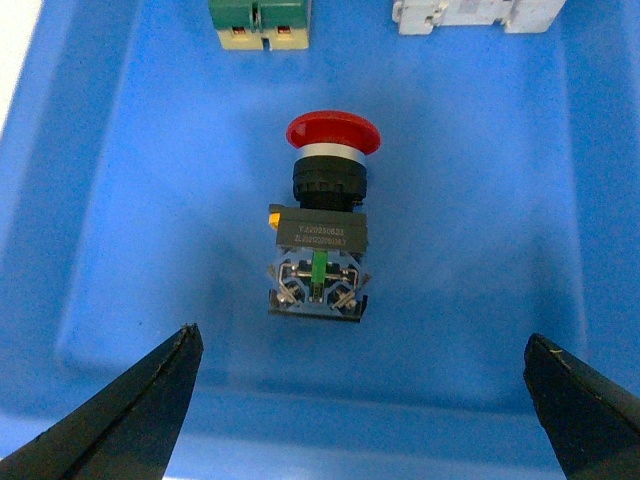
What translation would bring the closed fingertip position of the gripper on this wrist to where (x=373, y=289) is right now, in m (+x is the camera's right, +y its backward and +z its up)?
(0.013, -0.063, 0.003)

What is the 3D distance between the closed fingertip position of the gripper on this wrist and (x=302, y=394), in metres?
0.063

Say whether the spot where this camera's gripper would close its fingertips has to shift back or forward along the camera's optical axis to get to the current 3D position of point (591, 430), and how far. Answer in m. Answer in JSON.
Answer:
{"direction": "back", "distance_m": 0.024}

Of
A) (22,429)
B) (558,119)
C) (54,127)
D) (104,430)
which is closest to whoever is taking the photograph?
(104,430)

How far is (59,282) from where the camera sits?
16.2cm

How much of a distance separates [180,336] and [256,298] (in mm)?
74

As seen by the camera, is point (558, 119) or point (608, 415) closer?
point (608, 415)

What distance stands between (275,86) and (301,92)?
1.3cm

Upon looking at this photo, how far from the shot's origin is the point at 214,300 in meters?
0.166

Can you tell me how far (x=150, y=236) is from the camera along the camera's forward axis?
0.573ft

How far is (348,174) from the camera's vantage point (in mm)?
150

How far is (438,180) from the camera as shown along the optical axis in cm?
17.8

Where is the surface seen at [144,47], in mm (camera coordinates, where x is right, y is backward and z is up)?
(-87, -197, 99)

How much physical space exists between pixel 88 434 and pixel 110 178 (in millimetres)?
143

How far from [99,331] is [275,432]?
87mm

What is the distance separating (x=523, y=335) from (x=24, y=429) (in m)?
0.184

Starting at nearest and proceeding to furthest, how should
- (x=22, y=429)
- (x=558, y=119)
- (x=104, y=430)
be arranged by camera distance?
(x=104, y=430), (x=22, y=429), (x=558, y=119)

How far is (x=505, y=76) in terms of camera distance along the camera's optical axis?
0.627 ft

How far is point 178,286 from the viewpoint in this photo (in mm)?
168

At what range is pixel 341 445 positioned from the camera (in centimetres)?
13.0

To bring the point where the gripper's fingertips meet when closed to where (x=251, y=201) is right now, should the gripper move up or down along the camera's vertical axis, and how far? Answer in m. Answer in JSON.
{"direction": "up", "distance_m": 0.041}

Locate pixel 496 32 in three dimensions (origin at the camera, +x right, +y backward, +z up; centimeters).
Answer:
(8.8, -19.7, 10.6)

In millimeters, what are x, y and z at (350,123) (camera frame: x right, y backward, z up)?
(12, -148, 45)

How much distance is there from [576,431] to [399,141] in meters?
0.135

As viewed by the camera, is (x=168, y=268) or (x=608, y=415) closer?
(x=608, y=415)

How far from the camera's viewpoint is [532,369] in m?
0.096
